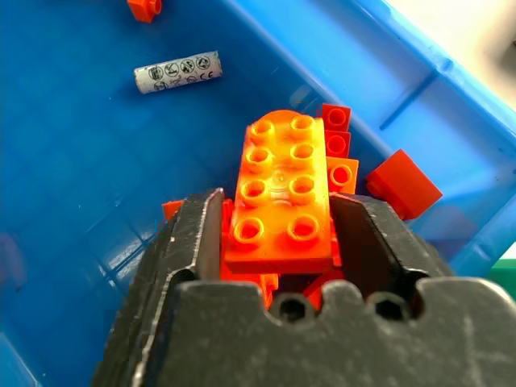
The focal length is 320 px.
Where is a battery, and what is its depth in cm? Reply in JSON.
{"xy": [176, 72], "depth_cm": 18.2}
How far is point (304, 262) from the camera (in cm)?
9.0
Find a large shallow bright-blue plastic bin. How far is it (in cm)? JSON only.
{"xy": [97, 152], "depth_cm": 18.1}
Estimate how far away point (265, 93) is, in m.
0.187
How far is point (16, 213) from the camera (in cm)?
17.3
